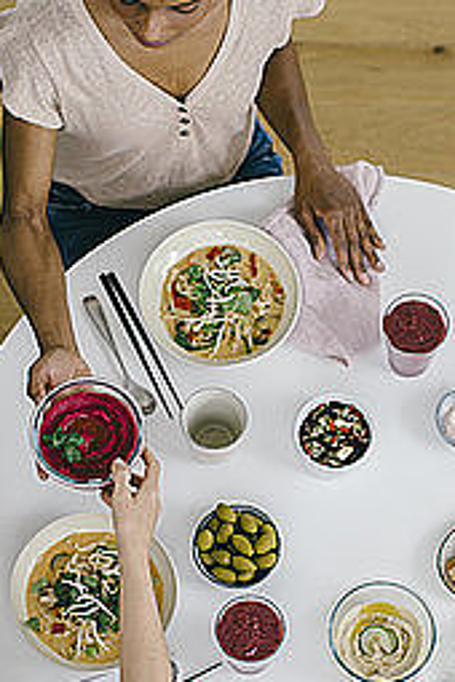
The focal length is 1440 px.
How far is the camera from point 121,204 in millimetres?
2278

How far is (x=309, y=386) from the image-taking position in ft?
6.31

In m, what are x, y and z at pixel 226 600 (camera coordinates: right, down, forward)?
(0.00, 0.33, 1.80)

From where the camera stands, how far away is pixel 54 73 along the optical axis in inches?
76.6

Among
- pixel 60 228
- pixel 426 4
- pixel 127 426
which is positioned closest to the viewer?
pixel 127 426

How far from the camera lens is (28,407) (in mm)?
1896

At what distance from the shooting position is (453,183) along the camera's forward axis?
2914 millimetres

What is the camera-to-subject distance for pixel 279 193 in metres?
2.03

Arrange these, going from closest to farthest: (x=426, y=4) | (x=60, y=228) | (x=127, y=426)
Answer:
(x=127, y=426) → (x=60, y=228) → (x=426, y=4)

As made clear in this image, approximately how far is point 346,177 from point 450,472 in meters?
0.43

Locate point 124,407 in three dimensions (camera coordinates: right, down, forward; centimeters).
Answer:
(-13, 8, 177)

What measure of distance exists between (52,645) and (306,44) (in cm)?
164

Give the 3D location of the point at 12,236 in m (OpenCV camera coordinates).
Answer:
(-0.30, -0.14, 2.00)

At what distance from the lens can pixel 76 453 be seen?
5.75ft

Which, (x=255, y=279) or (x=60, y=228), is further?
(x=60, y=228)

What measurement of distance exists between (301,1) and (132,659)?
3.20 ft

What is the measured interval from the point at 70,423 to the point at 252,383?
11.1 inches

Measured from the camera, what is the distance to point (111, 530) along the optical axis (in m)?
1.80

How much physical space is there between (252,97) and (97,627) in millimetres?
812

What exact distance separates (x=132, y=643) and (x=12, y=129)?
76 cm

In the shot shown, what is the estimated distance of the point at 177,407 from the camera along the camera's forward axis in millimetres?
1902

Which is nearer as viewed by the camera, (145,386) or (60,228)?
(145,386)

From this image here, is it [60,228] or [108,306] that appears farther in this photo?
[60,228]
